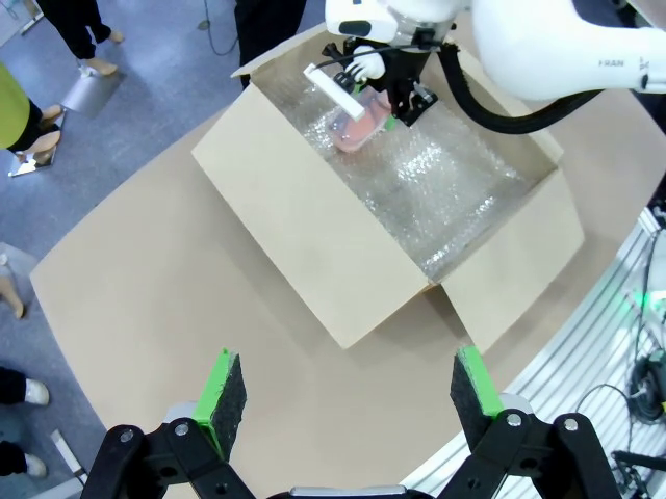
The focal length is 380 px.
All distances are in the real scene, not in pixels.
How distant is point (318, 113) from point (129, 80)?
166.4cm

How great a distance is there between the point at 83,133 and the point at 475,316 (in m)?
1.96

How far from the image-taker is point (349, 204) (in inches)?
16.60

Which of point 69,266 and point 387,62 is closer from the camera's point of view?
point 387,62

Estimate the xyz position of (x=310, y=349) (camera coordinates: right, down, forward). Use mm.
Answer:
(-29, 123, 478)

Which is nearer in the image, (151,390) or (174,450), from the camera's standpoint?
(174,450)

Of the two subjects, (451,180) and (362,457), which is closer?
(362,457)

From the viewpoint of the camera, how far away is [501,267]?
1.367ft

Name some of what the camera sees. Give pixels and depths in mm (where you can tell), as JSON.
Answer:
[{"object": "box", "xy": [312, 239], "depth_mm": 437}, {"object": "pink case", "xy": [359, 127]}]

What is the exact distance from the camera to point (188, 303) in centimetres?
48.6

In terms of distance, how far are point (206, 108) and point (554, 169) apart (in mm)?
1547

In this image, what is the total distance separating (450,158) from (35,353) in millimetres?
1841

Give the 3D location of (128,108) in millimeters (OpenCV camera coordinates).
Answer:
(-1018, -731, 1589)

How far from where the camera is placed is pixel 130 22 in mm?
1747

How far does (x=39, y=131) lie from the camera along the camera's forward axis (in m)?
1.42

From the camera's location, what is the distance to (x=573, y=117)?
580 millimetres

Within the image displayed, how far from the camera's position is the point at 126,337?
47.1 centimetres

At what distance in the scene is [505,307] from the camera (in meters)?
0.43
